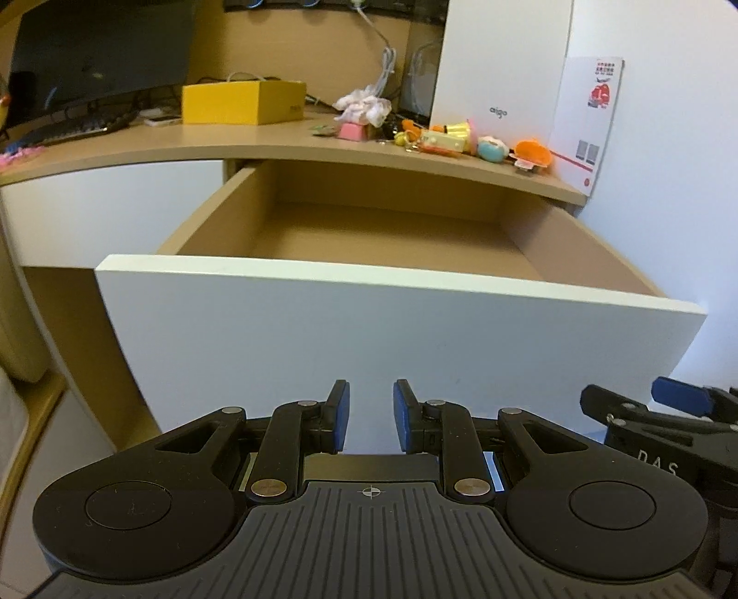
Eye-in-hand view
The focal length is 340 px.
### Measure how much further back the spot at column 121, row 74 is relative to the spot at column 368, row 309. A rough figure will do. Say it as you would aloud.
Thirty-nine centimetres

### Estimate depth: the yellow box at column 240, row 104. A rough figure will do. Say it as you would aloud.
Forty-eight centimetres

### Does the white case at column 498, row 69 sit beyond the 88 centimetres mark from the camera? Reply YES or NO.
NO

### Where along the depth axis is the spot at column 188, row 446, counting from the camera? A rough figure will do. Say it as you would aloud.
Seven centimetres

